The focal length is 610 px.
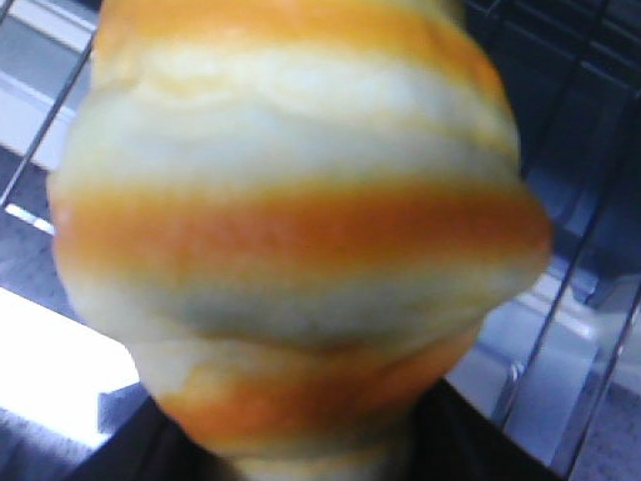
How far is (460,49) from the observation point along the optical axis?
0.276 ft

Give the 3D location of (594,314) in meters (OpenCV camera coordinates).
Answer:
(0.087, 0.023, 0.202)

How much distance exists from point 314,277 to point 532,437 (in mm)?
155

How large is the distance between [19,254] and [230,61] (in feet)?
0.574

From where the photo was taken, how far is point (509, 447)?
0.084 m

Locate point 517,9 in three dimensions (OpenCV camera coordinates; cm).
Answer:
(7.1, -8.3, 22.8)

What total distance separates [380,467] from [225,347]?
0.105 feet

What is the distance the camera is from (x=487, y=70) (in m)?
0.089

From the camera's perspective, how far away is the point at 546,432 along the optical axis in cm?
19.9

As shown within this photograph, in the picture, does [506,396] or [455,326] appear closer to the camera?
[455,326]

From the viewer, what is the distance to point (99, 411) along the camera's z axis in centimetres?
21.3

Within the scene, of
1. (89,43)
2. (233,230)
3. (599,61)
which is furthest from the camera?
(599,61)

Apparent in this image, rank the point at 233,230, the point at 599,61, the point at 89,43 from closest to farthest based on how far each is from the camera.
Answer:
the point at 233,230, the point at 89,43, the point at 599,61

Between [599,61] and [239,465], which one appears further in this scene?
[599,61]

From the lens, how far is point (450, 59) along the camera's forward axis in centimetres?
8.1

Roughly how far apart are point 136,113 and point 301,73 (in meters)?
0.022

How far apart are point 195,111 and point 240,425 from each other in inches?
1.53

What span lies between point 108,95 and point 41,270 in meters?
0.156

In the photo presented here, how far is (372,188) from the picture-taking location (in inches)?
2.85

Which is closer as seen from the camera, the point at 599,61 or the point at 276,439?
the point at 276,439

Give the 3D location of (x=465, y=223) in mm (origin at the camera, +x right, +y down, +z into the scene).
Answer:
(18, -2, 78)

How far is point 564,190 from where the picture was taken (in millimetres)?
219

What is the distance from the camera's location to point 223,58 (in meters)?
0.073
